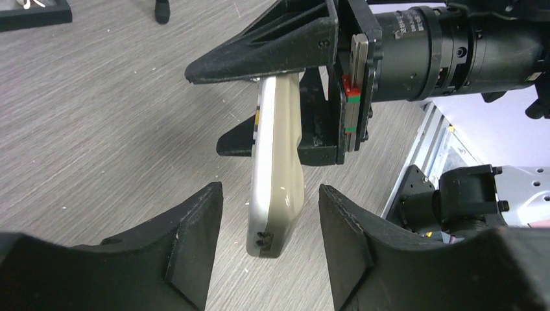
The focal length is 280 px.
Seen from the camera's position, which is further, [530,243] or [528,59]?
[528,59]

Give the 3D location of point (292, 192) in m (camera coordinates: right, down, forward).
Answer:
(0.006, 0.013, 0.098)

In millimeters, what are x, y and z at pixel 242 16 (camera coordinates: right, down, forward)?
(-50, -219, 437)

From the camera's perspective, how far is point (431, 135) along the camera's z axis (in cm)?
59.6

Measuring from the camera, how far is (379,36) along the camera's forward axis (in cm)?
13.8

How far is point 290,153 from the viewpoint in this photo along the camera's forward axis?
10.8 cm

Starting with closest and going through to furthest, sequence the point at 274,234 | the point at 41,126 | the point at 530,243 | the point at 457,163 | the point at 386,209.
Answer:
the point at 530,243 → the point at 274,234 → the point at 41,126 → the point at 386,209 → the point at 457,163

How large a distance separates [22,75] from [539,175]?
56.1 cm

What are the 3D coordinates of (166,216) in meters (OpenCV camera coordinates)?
(-0.038, 0.021, 0.098)

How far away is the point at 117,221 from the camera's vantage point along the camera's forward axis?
0.879 feet

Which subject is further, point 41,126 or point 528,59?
point 41,126

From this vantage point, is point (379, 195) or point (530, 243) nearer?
point (530, 243)

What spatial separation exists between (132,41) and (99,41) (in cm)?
3.5

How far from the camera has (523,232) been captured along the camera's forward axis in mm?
35

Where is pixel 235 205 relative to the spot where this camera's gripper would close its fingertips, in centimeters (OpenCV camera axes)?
(-4.4, 4.0, 18.3)

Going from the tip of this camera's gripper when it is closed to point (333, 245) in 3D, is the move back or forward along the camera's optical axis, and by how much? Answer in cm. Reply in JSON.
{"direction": "back", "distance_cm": 3.7}

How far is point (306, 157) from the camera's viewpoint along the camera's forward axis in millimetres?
184

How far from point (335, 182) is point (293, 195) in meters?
0.337

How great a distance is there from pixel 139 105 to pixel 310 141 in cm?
22.5

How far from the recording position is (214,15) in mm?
409

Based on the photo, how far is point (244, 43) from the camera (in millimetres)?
152

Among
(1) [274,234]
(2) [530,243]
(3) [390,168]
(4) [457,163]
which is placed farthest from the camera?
(4) [457,163]

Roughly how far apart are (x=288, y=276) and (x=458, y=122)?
0.550 metres

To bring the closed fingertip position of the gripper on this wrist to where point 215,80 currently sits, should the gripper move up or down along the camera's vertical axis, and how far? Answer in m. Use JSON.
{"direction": "up", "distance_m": 0.057}

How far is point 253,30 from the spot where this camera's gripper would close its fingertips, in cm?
9.1

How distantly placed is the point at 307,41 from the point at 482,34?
0.107 metres

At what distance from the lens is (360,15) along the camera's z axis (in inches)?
5.92
